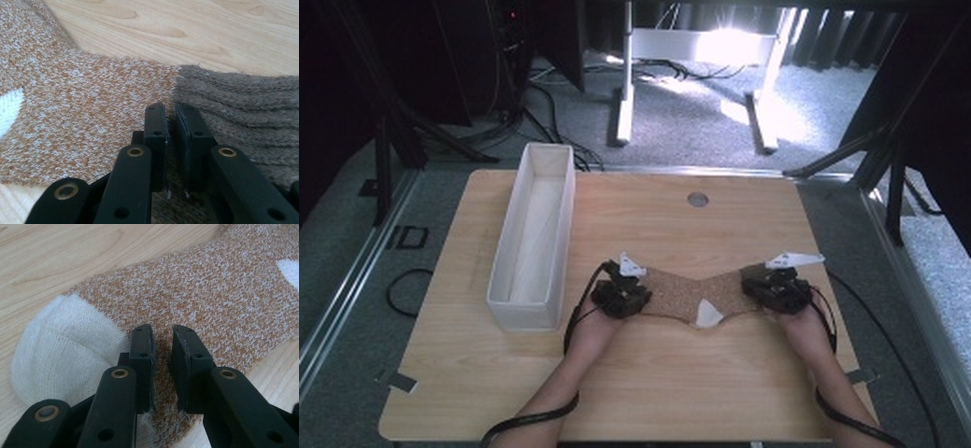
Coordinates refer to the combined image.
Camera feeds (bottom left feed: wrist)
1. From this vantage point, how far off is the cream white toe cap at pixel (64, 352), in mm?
It's about 96mm away.
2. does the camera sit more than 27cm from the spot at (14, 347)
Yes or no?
No
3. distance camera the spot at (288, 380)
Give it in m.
Roughly 0.132m.
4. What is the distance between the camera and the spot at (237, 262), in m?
Its depth is about 0.167m.
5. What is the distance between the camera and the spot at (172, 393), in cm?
Roughly 9.8cm from the viewpoint.
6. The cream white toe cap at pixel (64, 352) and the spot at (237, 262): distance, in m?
About 0.149m apart.
